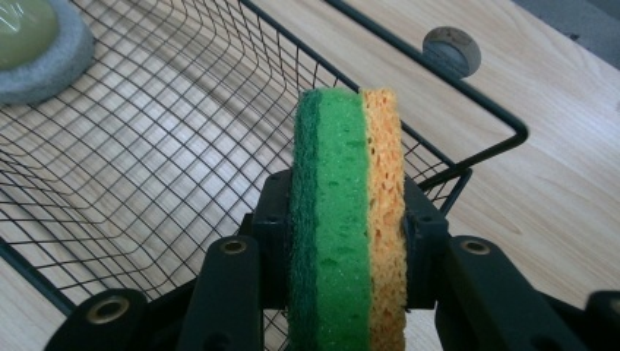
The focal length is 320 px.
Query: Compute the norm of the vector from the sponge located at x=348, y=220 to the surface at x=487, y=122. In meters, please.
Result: 0.218 m
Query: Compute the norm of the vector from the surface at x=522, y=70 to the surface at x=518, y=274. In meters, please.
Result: 0.260 m
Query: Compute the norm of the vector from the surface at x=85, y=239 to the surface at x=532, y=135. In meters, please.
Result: 0.318 m
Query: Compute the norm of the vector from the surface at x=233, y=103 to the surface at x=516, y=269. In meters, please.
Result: 0.198 m
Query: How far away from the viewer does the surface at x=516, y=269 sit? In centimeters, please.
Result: 6.4 cm
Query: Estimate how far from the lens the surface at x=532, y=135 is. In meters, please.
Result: 0.243 m
